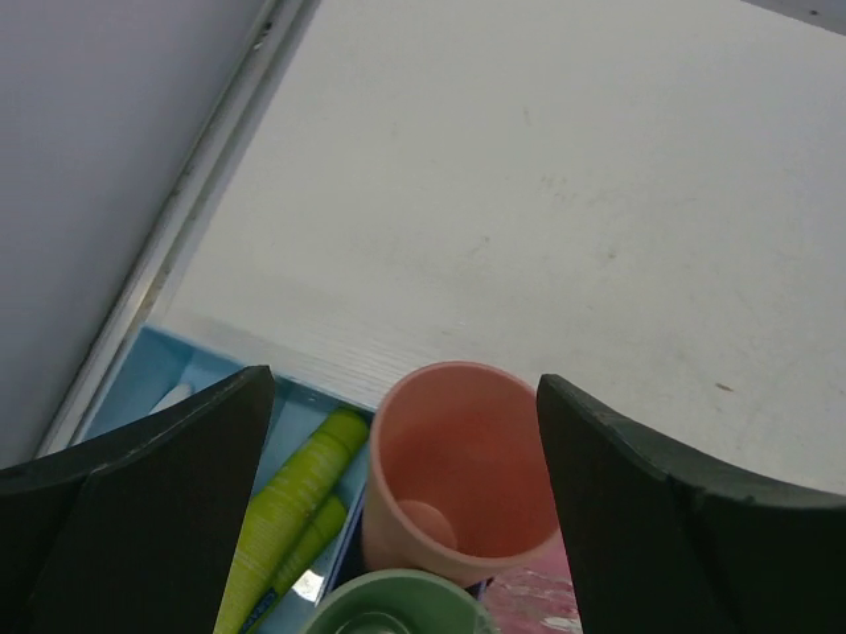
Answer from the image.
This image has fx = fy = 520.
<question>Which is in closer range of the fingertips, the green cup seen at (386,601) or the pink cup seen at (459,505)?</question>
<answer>the green cup</answer>
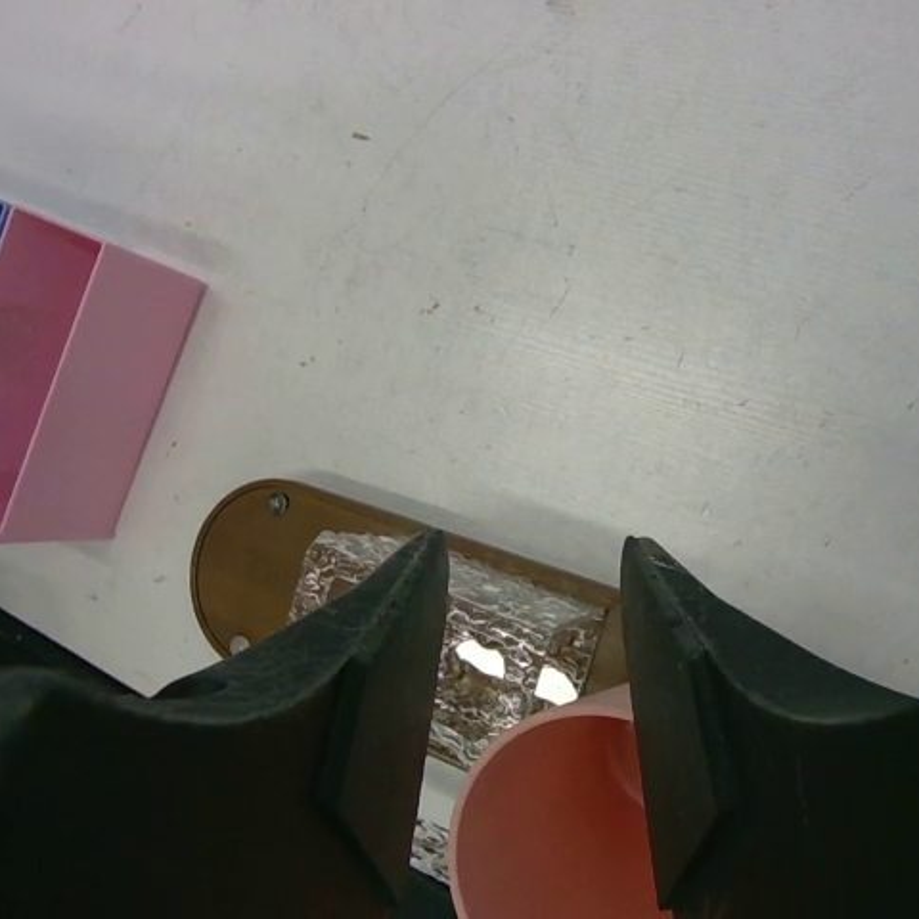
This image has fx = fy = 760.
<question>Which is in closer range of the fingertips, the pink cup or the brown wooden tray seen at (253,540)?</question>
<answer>the pink cup</answer>
